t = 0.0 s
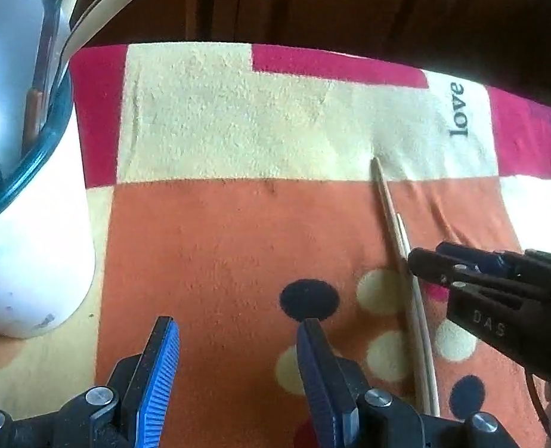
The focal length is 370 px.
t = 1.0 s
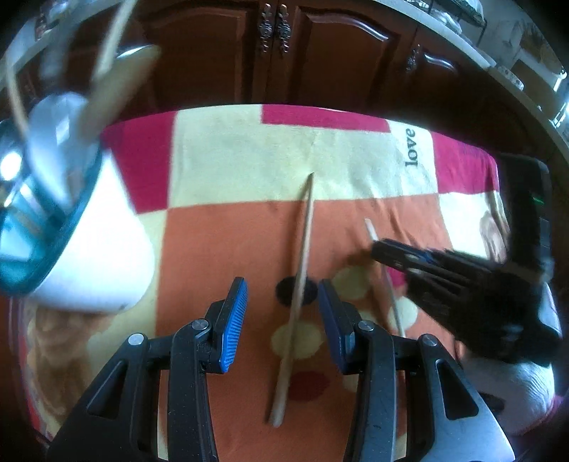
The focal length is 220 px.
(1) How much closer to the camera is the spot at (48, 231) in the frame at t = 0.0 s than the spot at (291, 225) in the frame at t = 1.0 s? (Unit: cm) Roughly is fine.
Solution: 9 cm
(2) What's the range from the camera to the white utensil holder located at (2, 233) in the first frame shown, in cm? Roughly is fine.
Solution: 9 cm
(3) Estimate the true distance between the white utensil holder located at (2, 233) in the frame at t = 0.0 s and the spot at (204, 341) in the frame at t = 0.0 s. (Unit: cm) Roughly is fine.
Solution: 12 cm
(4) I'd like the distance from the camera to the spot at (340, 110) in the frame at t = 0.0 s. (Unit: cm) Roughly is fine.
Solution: 28 cm
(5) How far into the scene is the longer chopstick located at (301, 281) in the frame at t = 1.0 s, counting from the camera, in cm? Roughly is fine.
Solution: 18 cm
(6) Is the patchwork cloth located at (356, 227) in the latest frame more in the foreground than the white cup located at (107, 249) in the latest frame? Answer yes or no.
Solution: No
